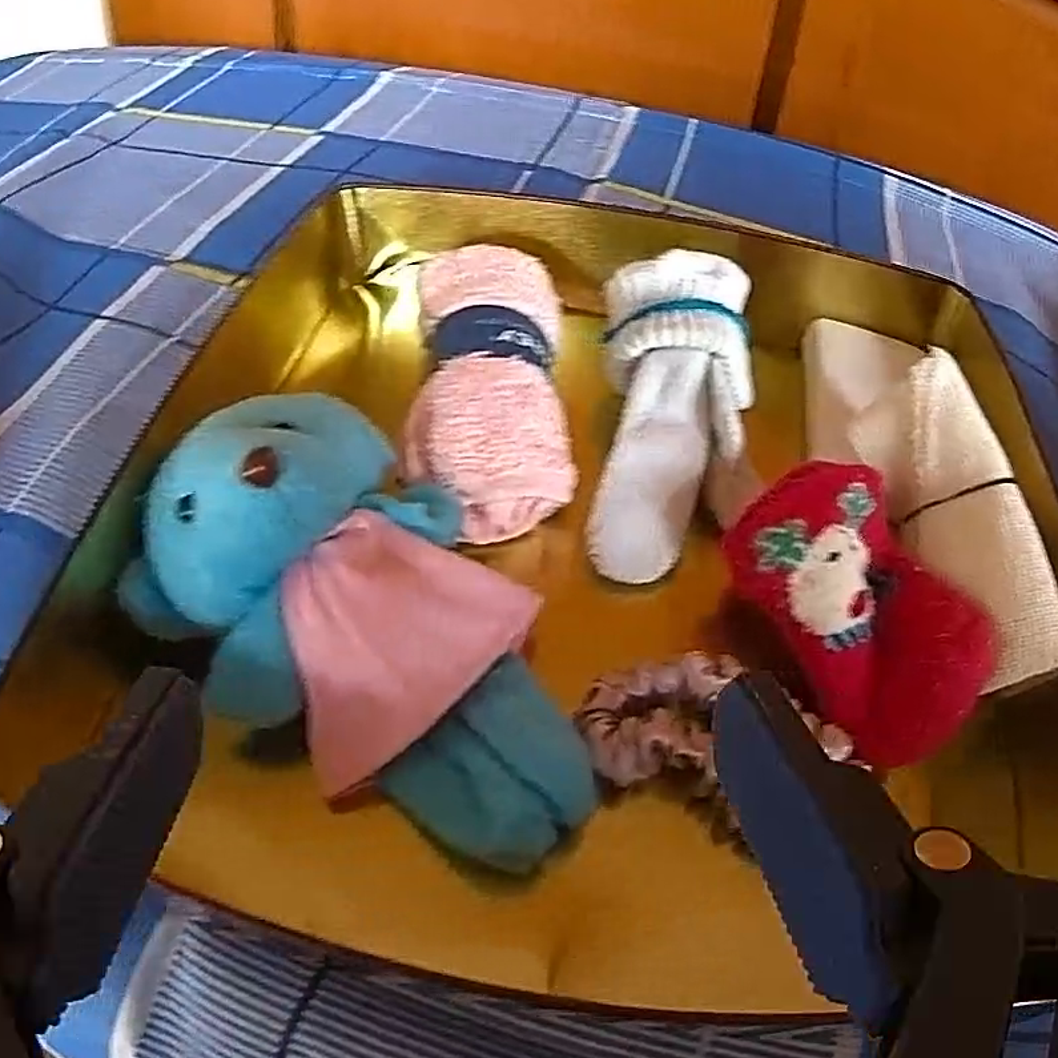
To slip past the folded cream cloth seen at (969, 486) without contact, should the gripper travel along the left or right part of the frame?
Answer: left
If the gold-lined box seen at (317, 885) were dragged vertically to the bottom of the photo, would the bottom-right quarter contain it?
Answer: no
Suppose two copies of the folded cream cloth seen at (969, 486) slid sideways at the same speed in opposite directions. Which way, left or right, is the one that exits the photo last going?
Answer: left
